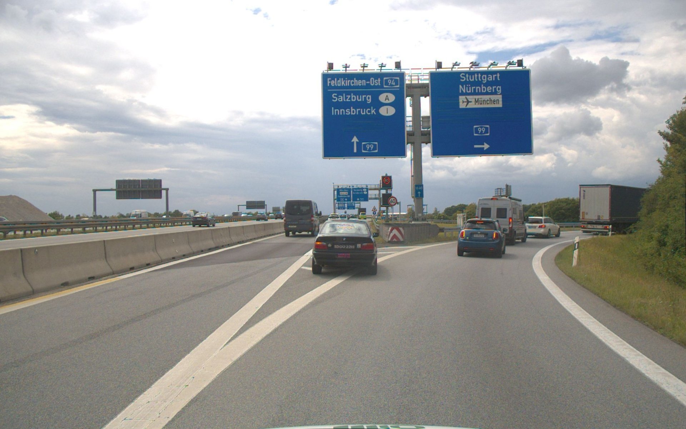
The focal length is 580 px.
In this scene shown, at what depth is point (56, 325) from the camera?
7887 mm

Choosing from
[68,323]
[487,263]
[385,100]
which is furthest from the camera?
[385,100]

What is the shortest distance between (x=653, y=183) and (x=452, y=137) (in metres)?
12.6

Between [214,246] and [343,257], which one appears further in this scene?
[214,246]

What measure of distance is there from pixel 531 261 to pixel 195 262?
1163 centimetres

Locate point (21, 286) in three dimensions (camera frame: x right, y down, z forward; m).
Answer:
(-5.88, 1.30, 10.38)

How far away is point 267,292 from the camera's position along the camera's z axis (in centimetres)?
1117

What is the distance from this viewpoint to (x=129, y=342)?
6.87 m

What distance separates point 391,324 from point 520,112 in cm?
3430

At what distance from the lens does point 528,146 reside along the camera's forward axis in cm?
3954

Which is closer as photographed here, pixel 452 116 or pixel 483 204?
pixel 483 204

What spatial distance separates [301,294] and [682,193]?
1479 cm

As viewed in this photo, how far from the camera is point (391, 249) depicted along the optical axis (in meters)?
25.6

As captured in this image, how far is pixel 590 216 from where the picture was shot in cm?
4821

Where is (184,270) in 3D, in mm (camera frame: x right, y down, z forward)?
(-4366, 1498, 15388)

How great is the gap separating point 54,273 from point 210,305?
4176 mm

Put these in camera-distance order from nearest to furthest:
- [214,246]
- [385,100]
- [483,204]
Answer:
1. [214,246]
2. [483,204]
3. [385,100]

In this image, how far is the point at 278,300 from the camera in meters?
10.2

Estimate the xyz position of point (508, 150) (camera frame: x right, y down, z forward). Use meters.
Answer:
(10.99, -3.96, 39.53)

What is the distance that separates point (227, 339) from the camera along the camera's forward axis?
7.07 metres

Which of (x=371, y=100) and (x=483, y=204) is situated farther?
(x=371, y=100)

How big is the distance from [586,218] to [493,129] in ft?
48.3

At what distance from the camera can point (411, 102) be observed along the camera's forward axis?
41.4m
